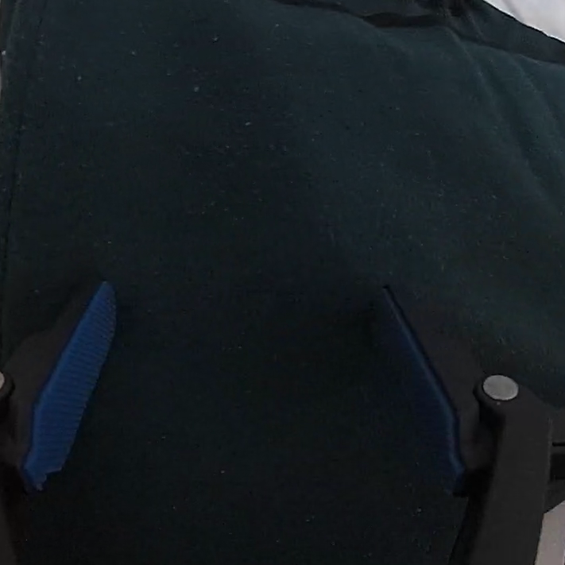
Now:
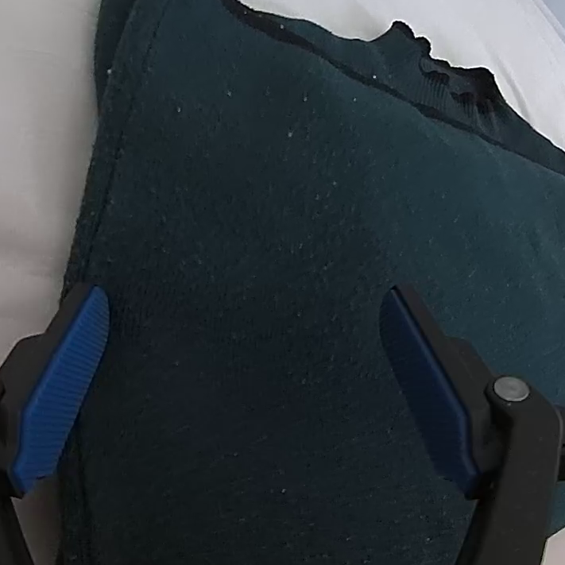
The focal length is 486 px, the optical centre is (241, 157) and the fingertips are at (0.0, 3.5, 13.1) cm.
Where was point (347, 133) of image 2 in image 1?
[262, 64]
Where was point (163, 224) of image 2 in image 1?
[74, 200]
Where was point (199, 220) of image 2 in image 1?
[105, 185]
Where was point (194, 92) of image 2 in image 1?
[94, 57]
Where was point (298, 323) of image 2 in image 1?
[217, 284]
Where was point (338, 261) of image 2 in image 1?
[259, 208]
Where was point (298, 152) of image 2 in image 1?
[205, 103]
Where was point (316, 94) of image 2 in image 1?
[228, 29]
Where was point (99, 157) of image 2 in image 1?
[2, 135]
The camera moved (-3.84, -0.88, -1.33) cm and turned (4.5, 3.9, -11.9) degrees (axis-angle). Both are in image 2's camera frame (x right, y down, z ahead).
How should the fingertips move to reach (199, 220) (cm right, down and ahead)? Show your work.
In image 1: (105, 185)
Lens distortion: small
With the camera's turn undone = (105, 185) rotated by (-4.5, -3.9, 11.9) degrees = (61, 191)
Disparity in x = 61 − 199 = -138 px
Pixels from centre = 61 − 241 = -180 px
Depth = (focal length × move right − pixels from centre × move ahead) / disparity = (486 × (-3.84) − (-180) × (-1.33)) / (-138) = (-1866.24 − 239.4) / (-138) = -2105.64 / (-138) = 15.3 cm
Right of the camera = (x − centre x) × depth / focal length = (199 − 241) × 15.3 / 486 = -1.3 cm
Down from the camera = (y − centre y) × depth / focal length = (220 − 157) × 15.3 / 486 = 2.0 cm
Offset = (right, down, depth) − fingertips = (-1.3, 2.0, 15.3) − (0.0, 3.5, 13.1) = (-1.3, -1.5, 2.2) cm
Is that point where the fingertips would close? no
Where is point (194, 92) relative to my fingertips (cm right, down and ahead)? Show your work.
In image 1: (94, 57)
Lens distortion: small
With the camera's turn undone = (94, 57) rotated by (-4.5, -3.9, 11.9) degrees = (80, 63)
Disparity in x = 80 − 194 = -114 px
Pixels from centre = 80 − 241 = -161 px
Depth = (focal length × move right − pixels from centre × move ahead) / disparity = (486 × (-3.84) − (-161) × (-1.33)) / (-114) = (-1866.24 − 214.13) / (-114) = -2080.37 / (-114) = 18.2 cm
Right of the camera = (x − centre x) × depth / focal length = (194 − 241) × 18.2 / 486 = -1.8 cm
Down from the camera = (y − centre y) × depth / focal length = (92 − 157) × 18.2 / 486 = -2.4 cm
Offset = (right, down, depth) − fingertips = (-1.8, -2.4, 18.2) − (0.0, 3.5, 13.1) = (-1.8, -5.9, 5.1) cm
Is that point where the fingertips would close? no
